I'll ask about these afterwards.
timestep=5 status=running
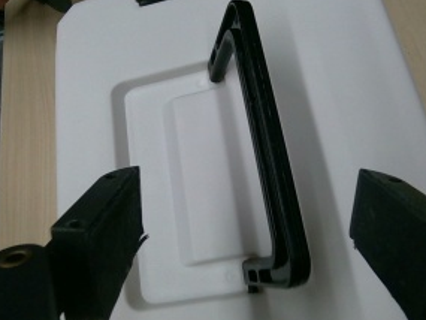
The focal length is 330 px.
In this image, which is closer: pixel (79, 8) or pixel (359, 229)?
pixel (359, 229)
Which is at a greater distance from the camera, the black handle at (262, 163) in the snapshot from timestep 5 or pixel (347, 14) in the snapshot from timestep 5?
pixel (347, 14) in the snapshot from timestep 5
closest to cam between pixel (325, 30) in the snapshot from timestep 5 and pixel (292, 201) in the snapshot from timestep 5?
pixel (292, 201) in the snapshot from timestep 5
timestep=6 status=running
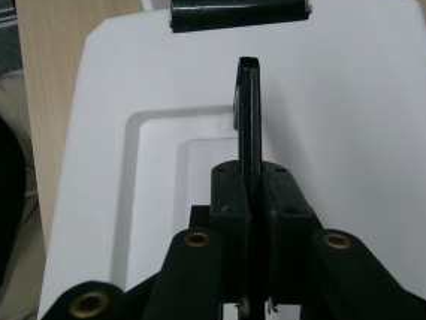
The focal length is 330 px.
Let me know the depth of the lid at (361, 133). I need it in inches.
4.7 inches
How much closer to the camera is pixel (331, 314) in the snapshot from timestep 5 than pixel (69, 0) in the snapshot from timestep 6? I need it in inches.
12.0 inches
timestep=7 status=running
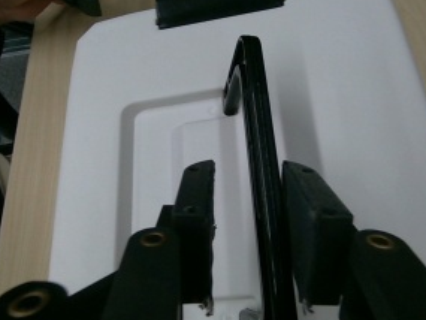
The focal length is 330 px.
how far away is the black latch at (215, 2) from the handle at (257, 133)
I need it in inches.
4.5 inches
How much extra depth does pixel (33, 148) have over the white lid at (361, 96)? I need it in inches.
8.0 inches
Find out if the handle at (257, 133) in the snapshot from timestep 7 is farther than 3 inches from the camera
yep
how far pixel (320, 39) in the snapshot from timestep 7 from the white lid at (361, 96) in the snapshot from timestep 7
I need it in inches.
1.4 inches
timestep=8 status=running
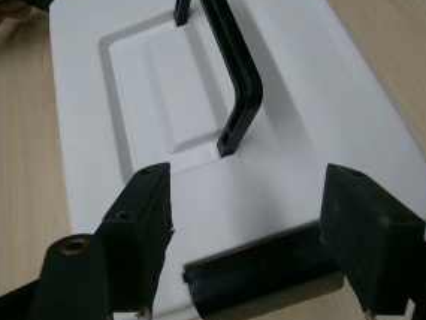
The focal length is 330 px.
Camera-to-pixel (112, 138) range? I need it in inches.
7.1 inches
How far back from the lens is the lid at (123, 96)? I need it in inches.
7.7 inches
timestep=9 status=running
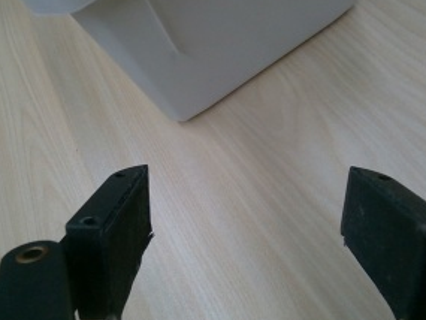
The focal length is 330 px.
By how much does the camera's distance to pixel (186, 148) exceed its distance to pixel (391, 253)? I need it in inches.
5.8 inches
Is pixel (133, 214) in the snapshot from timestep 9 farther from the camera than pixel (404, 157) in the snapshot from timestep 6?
nope
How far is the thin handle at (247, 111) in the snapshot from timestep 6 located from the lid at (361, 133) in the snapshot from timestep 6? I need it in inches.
2.0 inches
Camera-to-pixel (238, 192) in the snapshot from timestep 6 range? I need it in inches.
3.3 inches
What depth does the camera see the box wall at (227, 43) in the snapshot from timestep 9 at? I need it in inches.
7.2 inches
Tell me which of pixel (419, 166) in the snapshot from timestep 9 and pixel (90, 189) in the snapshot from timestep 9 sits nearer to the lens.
pixel (419, 166) in the snapshot from timestep 9
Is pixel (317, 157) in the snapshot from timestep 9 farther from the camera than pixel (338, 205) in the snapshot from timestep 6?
yep
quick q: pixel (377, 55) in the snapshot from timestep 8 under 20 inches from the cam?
yep
